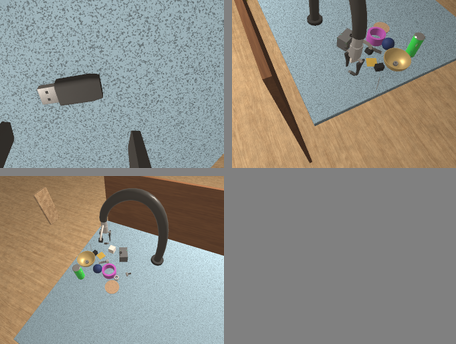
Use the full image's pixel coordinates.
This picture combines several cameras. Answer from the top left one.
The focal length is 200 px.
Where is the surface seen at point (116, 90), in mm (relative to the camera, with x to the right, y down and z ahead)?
(3, 4, 130)

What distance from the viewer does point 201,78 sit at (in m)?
0.13

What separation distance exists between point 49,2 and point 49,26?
14 millimetres

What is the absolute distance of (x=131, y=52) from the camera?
11.8 centimetres

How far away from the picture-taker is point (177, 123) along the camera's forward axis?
0.481ft

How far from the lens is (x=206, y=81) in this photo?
0.13m

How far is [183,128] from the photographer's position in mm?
150

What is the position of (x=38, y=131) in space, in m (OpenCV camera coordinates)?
(-0.056, 0.036, 0.145)

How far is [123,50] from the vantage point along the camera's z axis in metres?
0.12

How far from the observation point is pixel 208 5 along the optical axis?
0.343ft

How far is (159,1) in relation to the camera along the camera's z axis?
104 mm
